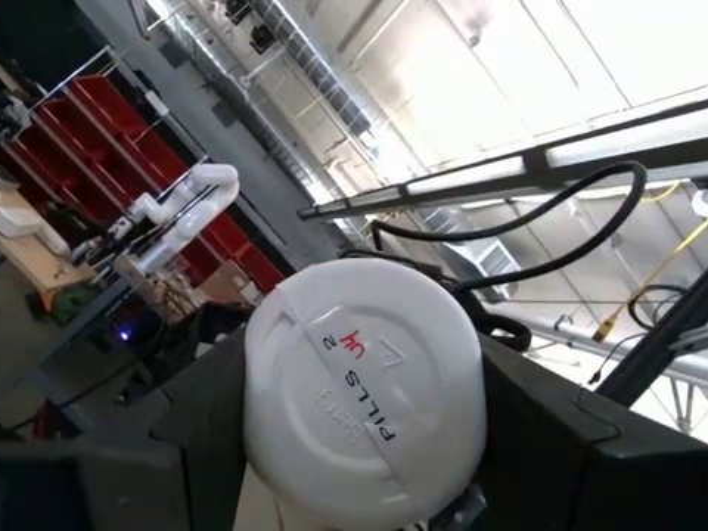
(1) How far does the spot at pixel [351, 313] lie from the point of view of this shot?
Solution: approx. 9.2 cm
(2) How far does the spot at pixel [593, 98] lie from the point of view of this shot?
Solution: approx. 280.8 cm
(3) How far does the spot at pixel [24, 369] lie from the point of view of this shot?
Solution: approx. 200.3 cm
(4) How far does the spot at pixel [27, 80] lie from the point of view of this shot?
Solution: approx. 367.7 cm
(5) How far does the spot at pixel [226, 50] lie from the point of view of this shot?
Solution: approx. 475.2 cm
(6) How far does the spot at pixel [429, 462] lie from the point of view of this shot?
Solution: approx. 8.7 cm
